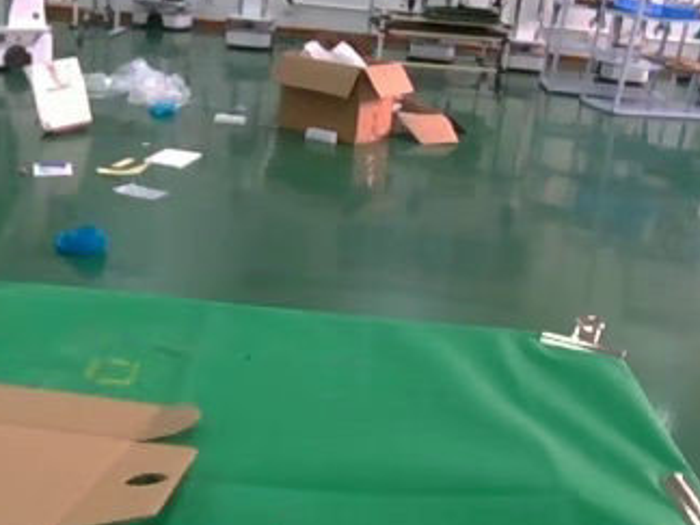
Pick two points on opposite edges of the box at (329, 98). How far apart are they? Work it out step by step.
Actual span ≈ 60.8 cm
Edge pixels: (281, 93), (395, 106)
Apparent span = √((395 − 281)² + (106 − 93)²) = 115 px
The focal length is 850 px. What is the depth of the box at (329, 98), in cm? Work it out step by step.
Distance from the camera = focal length × actual span / apparent span = 850 × 60.8 / 115 = 449.4 cm
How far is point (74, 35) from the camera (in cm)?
623.9
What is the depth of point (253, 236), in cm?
309.3
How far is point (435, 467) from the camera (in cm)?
58.4
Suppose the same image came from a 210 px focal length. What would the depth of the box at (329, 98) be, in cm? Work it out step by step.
Distance from the camera = focal length × actual span / apparent span = 210 × 60.8 / 115 = 111.0 cm
